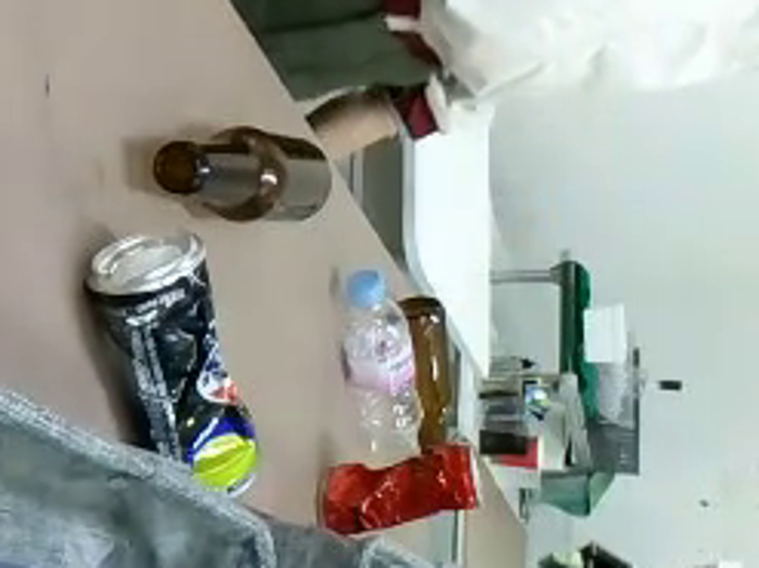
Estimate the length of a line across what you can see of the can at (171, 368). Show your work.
Actual span ≈ 4.5 cm
Opposite edges: (129, 380), (221, 354)
Span in pixels = √((221 - 129)² + (380 - 354)²) = 96 px
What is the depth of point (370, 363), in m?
0.905
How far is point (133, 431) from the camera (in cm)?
54.1
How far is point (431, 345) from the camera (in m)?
1.085
